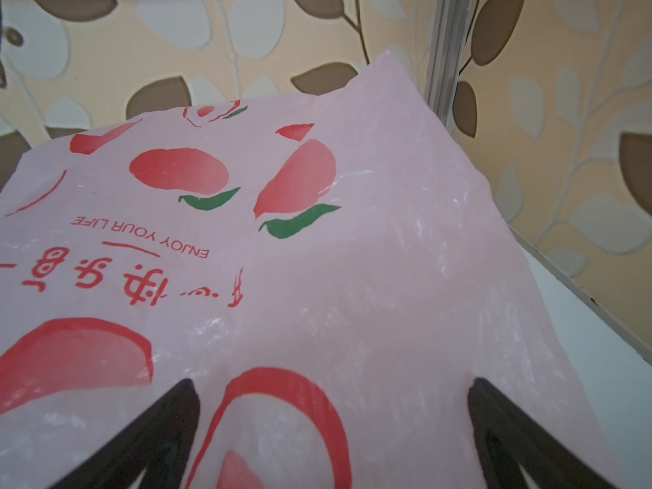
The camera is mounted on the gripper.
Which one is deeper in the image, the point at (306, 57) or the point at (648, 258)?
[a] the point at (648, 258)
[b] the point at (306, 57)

b

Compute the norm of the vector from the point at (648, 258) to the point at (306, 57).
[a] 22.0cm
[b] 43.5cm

b

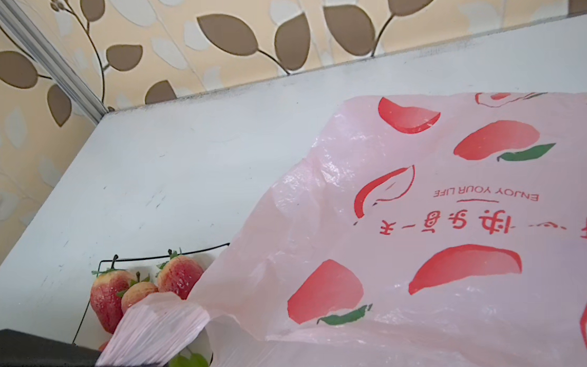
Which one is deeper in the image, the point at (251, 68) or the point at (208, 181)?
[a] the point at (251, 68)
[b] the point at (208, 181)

a

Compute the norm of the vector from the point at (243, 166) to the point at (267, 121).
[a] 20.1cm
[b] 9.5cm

b

